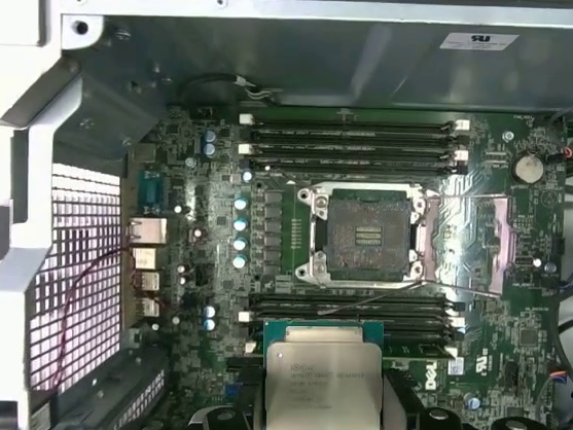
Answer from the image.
Q1. Camera distance of the cpu at pixel 323,387 (mm)?
A1. Somewhere near 144 millimeters.

Q2. The motherboard at pixel 496,173 — depth (mm)?
A2. Roughly 292 millimeters.

Q3. Please tell me the depth of the spot at 320,318 as seen from the camera. Use mm.
A3. Depth: 292 millimeters.

Q4. Distance of the cpu at pixel 323,387 relative to the spot at 105,237 (mm)?
A4. ~164 millimeters

Q5. camera to the spot at 420,79 distance pls
Use mm.
A5. I'd say 237 millimeters.

Q6. For my depth test, please say which of the spot at 105,237 and the spot at 540,378 is the farther object.
A6. The spot at 540,378 sits farther back.

Q7. Out of the spot at 262,310 and the spot at 286,75, which one is the farther away?
A7. The more distant is the spot at 262,310.

